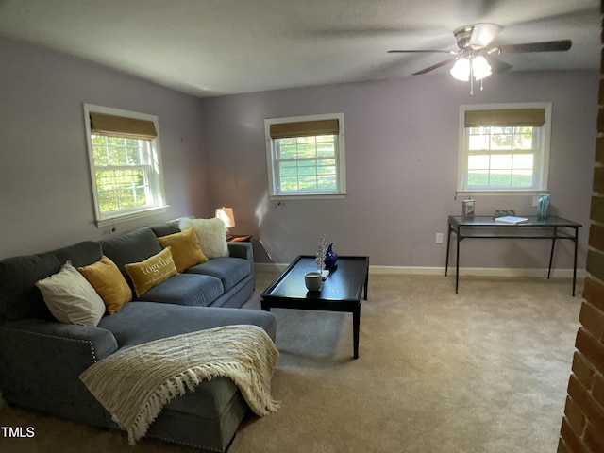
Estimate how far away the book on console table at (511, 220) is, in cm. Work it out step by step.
Edges: (494, 218), (528, 220)
True size ≈ 34.9 cm
Apparent size = √((528 - 494)² + (220 - 218)²) = 34 px
Focal length ≈ 360 px
Depth = focal length × true size / apparent size = 360 × 34.9 / 34 = 369.5 cm
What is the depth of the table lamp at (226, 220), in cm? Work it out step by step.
Edges: (222, 207), (229, 237)
True size ≈ 38.1 cm
Apparent size = √((229 - 222)² + (237 - 207)²) = 31 px
Depth = focal length × true size / apparent size = 360 × 38.1 / 31 = 442.5 cm
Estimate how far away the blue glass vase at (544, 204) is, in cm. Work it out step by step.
Edges: (543, 194), (543, 219)
True size ≈ 27.6 cm
Apparent size = 219 - 194 = 25 px
Depth = focal length × true size / apparent size = 360 × 27.6 / 25 = 397.4 cm
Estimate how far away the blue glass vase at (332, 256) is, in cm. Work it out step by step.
Edges: (333, 242), (329, 269)
True size ≈ 26.0 cm
Apparent size = √((333 - 329)² + (269 - 242)²) = 27 px
Depth = focal length × true size / apparent size = 360 × 26.0 / 27 = 346.7 cm
